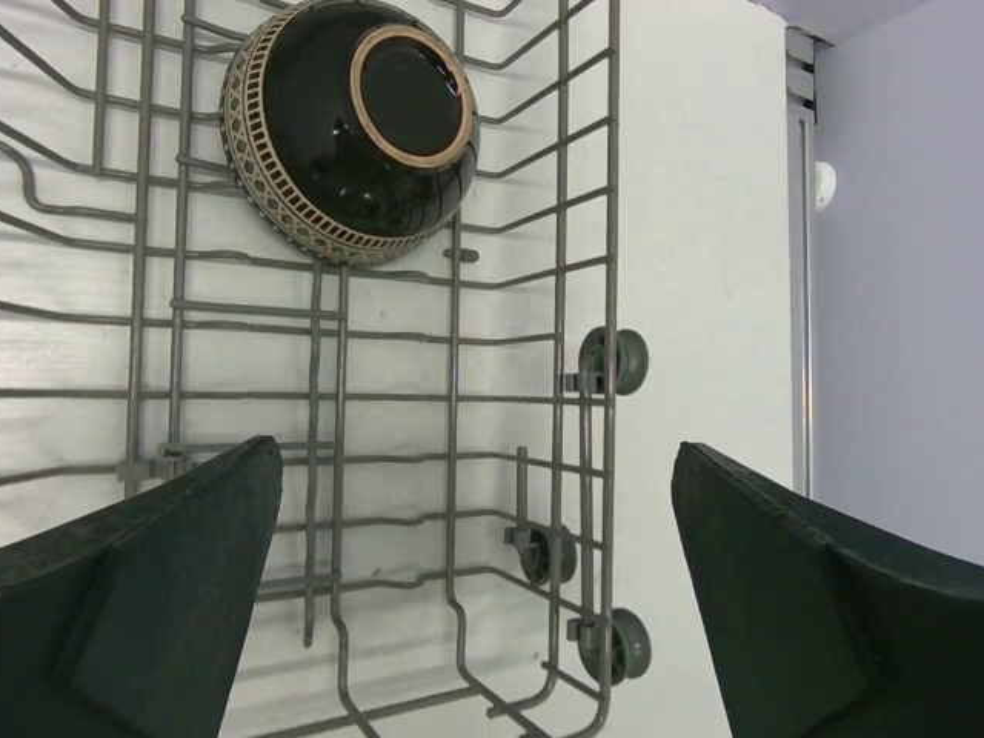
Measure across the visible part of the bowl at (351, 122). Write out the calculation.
Real size ≈ 9.7 cm
Edge pixels: (262, 214), (438, 38)
Apparent size = √((438 - 262)² + (214 - 38)²) = 249 px
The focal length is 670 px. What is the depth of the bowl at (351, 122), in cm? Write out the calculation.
Distance = focal length × real size / apparent size = 670 × 9.7 / 249 = 26.1 cm
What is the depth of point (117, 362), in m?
0.26
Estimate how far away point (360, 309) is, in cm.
31.2
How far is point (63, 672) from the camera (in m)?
0.07
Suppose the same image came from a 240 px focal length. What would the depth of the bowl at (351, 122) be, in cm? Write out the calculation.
Distance = focal length × real size / apparent size = 240 × 9.7 / 249 = 9.3 cm
